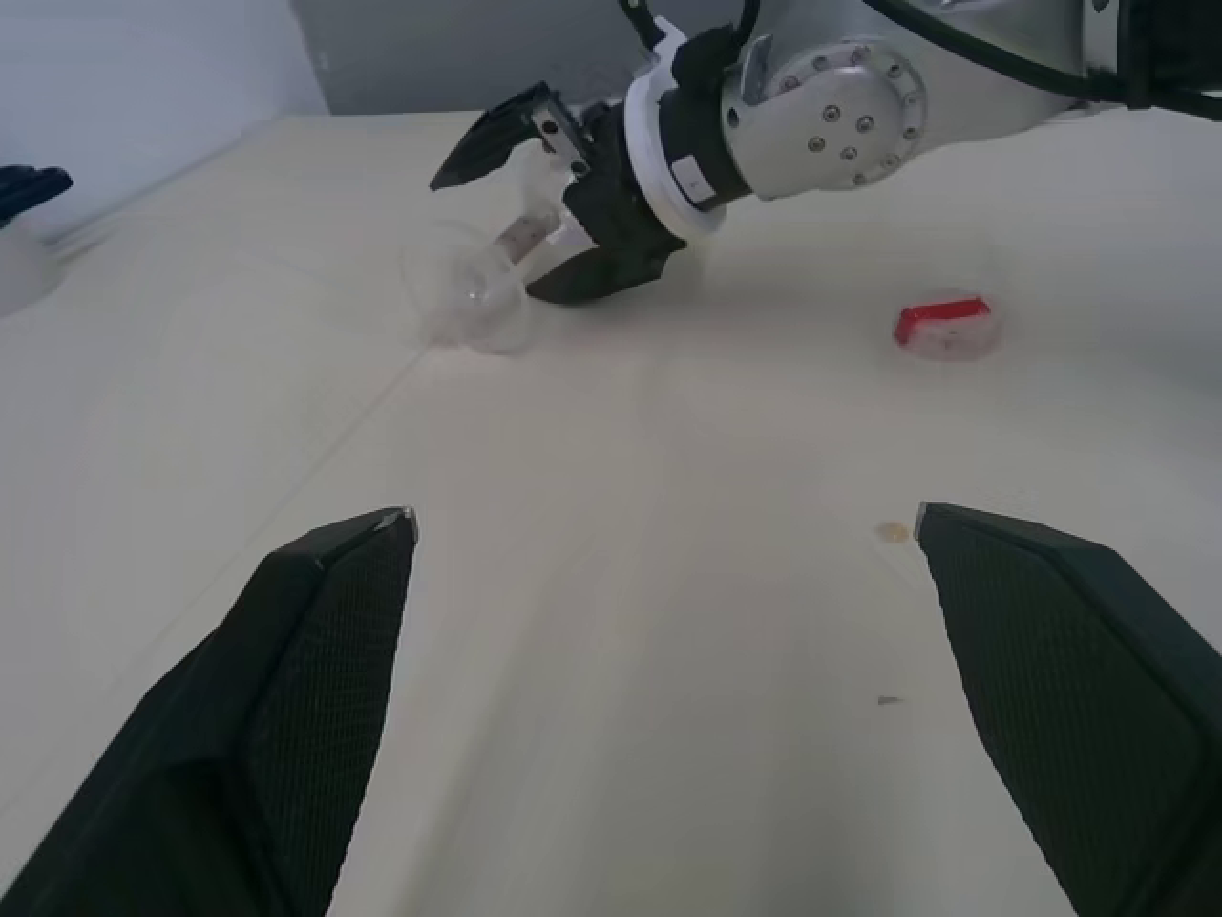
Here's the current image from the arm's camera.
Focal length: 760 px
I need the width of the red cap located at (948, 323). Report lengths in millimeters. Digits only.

24

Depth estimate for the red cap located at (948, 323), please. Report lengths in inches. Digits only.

11.2

